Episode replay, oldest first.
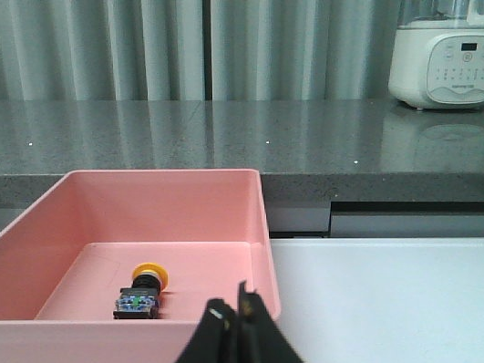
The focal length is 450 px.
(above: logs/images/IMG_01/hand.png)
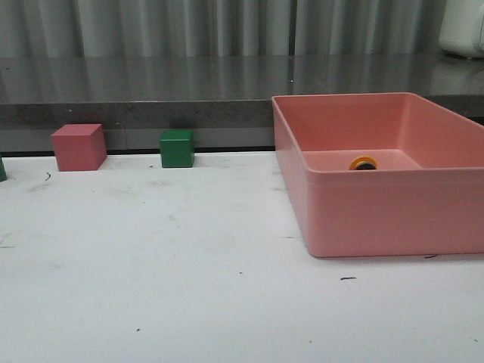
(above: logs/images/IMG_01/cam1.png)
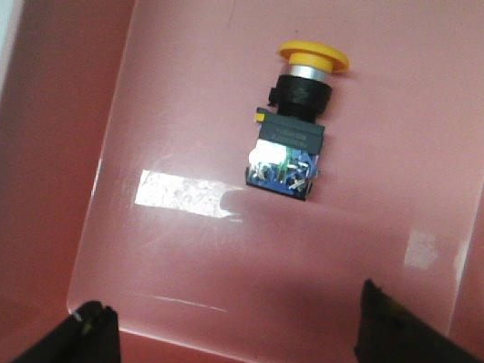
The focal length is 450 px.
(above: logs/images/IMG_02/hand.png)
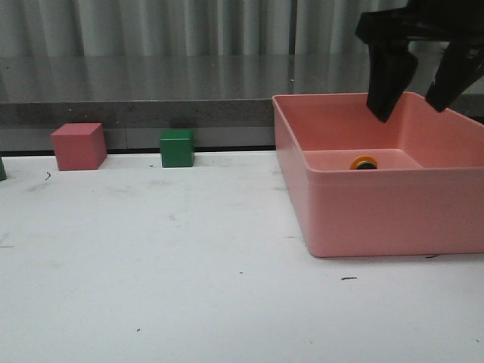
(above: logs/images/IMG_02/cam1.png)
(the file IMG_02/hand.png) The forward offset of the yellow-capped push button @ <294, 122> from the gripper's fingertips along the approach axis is 13 centimetres.
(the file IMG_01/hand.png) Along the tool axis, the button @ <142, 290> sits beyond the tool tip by 28 centimetres.
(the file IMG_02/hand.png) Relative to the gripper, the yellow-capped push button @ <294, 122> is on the right.
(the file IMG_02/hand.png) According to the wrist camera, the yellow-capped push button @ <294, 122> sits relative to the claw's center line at 3 centimetres up.
